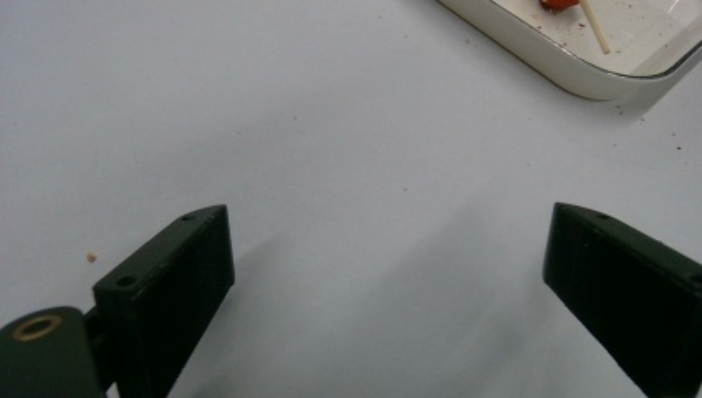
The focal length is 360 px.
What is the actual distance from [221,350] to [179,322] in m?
0.035

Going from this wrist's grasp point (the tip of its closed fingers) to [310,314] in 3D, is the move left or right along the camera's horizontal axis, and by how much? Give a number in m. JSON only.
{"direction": "left", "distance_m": 0.021}

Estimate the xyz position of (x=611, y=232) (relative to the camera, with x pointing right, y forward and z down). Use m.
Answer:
(0.053, 0.073, 0.007)

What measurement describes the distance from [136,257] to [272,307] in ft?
0.157

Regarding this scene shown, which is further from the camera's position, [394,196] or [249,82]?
[249,82]

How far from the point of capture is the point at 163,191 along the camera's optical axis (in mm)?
120

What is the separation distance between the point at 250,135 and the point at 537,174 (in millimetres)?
109

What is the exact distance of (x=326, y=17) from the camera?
173mm

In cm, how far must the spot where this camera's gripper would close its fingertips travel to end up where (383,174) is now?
2.4

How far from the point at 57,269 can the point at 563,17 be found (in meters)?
0.241

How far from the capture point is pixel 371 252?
115 mm

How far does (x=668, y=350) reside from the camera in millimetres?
61

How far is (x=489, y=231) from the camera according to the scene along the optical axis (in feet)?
0.402

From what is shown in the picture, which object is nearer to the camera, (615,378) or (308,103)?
(615,378)

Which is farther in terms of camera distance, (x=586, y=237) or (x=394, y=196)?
(x=394, y=196)

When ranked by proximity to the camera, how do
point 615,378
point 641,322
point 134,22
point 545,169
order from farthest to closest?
point 134,22, point 545,169, point 615,378, point 641,322

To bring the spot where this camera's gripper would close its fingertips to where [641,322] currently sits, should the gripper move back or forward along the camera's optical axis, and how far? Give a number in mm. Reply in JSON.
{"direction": "back", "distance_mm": 48}

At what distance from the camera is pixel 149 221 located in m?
0.114

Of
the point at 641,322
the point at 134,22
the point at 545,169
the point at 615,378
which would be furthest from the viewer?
the point at 134,22

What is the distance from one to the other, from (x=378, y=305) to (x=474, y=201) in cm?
5.2

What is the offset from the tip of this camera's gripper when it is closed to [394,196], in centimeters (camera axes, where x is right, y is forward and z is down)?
(0.6, 1.3, -0.8)

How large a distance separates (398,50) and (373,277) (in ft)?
0.355

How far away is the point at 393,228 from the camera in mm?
120

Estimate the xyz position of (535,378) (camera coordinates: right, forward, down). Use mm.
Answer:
(52, 100, 51)

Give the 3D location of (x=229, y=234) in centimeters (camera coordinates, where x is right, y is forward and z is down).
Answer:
(-3.0, 8.9, 0.9)

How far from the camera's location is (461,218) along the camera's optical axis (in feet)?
0.408

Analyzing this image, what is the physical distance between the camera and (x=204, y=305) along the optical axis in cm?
7.7
